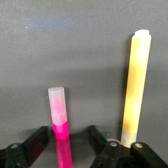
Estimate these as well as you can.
The lateral correction needed for the yellow pen at x=136, y=88 is to the right.
In the camera picture, the vertical way to aim at the yellow pen at x=136, y=88 is up.
Taken left-right from the claw, the magenta-pink marker at x=59, y=130 is located 0.3 in to the left.
